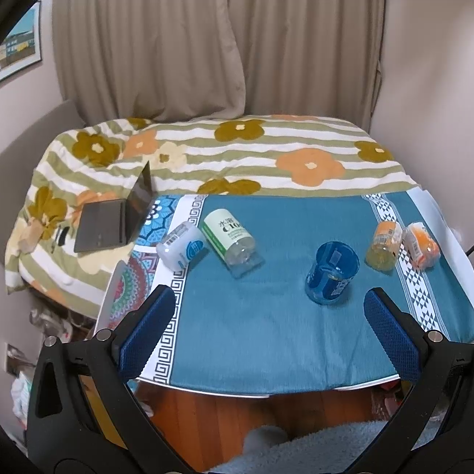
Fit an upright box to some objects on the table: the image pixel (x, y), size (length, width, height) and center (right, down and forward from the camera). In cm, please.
clear plastic bottle: [177, 249], [8.0, 5.0, 5.9], [-9.3, 2.8, 38.5] cm
clear plastic bottle: [234, 245], [9.9, 6.1, 6.2], [-1.4, 1.0, 38.9] cm
blue plastic cup: [336, 264], [7.7, 6.7, 7.7], [14.2, 6.2, 31.8] cm
clear plastic bottle: [382, 255], [7.9, 5.7, 5.9], [26.6, 2.1, 35.1] cm

